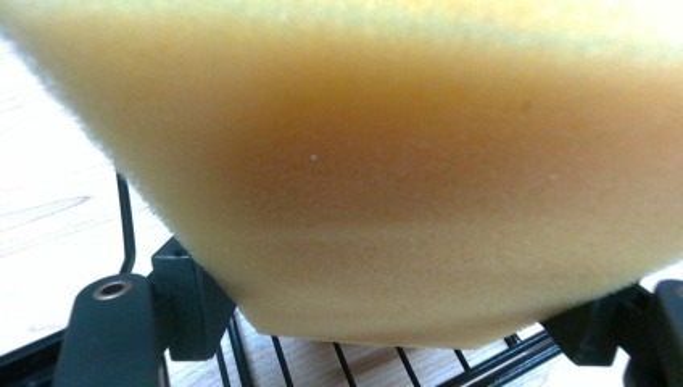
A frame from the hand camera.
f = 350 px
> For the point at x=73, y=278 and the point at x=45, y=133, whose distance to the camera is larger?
point at x=45, y=133
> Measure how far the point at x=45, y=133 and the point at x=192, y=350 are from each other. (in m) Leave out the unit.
0.190
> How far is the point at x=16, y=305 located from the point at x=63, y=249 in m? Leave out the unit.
0.027
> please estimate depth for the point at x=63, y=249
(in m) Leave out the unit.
0.159
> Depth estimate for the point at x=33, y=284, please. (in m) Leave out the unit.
0.151
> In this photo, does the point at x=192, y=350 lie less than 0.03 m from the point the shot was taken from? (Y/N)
N.
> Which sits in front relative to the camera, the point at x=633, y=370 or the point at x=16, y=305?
point at x=633, y=370
